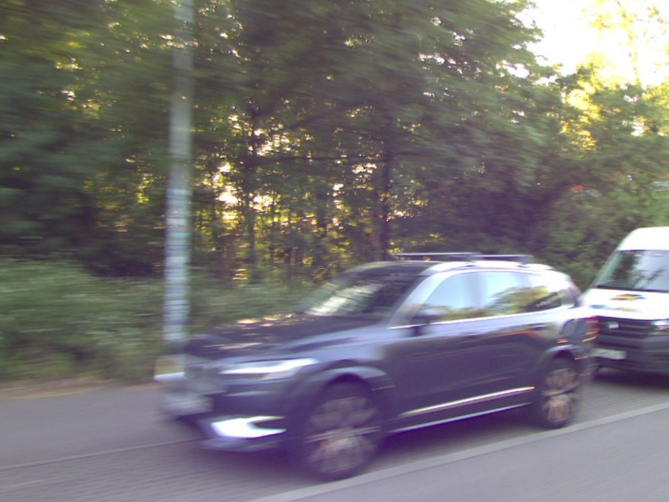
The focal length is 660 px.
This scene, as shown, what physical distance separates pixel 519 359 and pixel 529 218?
929 cm

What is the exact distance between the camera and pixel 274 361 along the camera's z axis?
501 cm

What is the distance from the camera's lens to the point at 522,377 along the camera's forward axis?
255 inches

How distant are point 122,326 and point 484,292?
5817 mm

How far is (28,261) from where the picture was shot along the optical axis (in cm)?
939

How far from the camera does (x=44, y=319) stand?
854 centimetres

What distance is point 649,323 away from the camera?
9.18 metres

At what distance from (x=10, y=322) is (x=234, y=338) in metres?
4.24

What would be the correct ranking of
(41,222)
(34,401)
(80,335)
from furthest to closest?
(41,222) → (80,335) → (34,401)

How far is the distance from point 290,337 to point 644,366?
6361mm

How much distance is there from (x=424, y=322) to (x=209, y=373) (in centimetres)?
185

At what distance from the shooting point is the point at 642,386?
946cm

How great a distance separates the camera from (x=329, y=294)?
696 cm

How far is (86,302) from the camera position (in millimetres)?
8451

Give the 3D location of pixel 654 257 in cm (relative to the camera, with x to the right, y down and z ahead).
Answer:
(572, 10, 1135)

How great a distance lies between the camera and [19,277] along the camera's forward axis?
27.7 feet

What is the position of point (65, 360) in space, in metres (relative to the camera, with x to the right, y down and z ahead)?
(-3.52, 1.40, 8.85)

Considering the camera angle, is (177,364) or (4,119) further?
(4,119)

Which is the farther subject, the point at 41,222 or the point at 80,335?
the point at 41,222

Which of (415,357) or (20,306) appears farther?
(20,306)

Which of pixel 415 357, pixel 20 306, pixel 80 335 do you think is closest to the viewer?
pixel 415 357

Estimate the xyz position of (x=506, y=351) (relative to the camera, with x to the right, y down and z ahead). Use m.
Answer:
(1.70, 0.94, 6.29)

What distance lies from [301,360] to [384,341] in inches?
30.8
